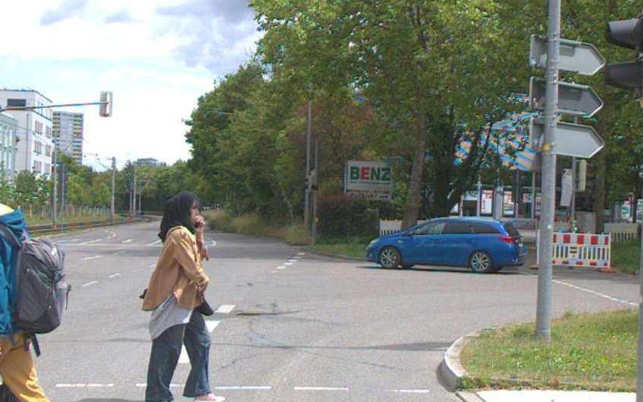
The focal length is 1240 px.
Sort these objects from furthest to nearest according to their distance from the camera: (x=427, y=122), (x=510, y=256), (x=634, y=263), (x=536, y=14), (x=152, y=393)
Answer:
(x=427, y=122)
(x=536, y=14)
(x=634, y=263)
(x=510, y=256)
(x=152, y=393)

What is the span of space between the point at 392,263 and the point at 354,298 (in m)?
12.6

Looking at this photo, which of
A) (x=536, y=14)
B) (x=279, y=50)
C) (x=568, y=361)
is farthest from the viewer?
(x=279, y=50)

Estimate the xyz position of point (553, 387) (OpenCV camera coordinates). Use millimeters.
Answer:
(2055, 1571, 10926)

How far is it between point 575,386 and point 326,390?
2213mm

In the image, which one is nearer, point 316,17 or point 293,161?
point 316,17

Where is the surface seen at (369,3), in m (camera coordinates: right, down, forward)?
(1.78, -7.08, 46.68)

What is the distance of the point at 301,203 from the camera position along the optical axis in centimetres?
6200

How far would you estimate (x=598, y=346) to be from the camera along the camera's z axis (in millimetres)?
13039

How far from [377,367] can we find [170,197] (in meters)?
3.67

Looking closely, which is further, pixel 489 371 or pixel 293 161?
pixel 293 161

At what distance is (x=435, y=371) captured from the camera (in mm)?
12240

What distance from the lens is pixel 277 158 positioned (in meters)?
64.8

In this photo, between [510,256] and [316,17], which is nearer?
[510,256]

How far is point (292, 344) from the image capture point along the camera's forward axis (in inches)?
569

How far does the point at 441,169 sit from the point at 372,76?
545 cm

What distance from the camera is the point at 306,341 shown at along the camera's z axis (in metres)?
14.8

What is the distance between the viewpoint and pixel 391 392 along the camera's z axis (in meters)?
10.9

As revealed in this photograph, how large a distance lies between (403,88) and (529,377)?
4317 cm

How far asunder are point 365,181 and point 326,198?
2.32 metres

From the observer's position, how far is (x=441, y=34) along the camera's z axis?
4477 cm

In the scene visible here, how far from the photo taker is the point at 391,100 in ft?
154

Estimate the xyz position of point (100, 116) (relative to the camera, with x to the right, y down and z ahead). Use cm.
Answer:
(-944, -348, 5287)
